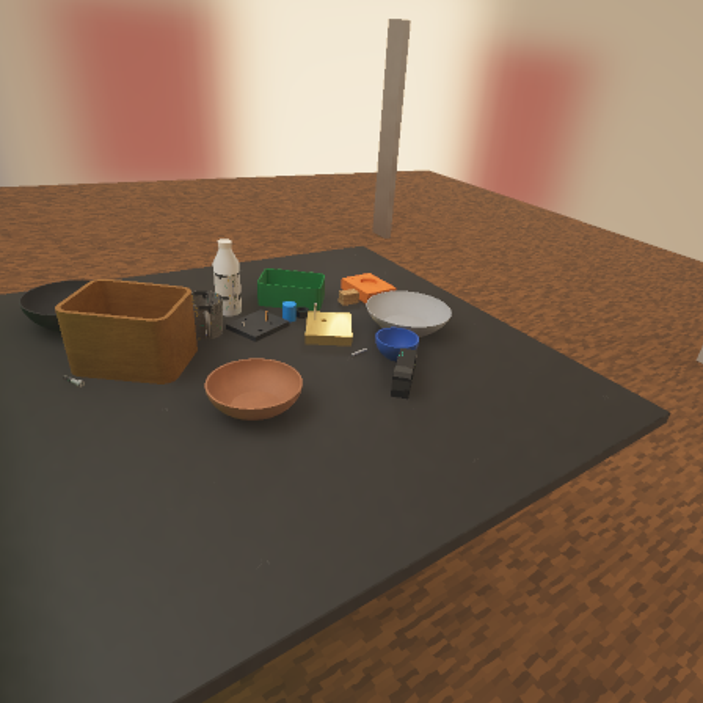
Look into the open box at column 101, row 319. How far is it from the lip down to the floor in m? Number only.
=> 0.125
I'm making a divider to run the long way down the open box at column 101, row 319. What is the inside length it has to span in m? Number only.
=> 0.183
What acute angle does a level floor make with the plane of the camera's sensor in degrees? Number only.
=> 61
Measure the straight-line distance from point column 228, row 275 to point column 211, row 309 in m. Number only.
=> 0.129
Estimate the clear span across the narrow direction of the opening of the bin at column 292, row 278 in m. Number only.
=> 0.105
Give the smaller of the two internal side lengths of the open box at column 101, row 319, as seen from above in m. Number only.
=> 0.146
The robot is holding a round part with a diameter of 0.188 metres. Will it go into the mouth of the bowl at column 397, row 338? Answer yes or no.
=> no
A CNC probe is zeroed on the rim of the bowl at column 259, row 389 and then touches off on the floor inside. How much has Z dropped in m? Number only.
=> 0.049
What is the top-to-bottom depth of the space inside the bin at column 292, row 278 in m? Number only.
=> 0.058
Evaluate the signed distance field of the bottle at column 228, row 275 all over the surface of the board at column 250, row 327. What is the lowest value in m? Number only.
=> 0.038
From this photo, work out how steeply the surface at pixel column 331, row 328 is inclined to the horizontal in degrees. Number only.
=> 2
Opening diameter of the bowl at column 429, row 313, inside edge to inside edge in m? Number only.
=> 0.206
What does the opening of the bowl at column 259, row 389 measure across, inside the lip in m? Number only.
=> 0.161
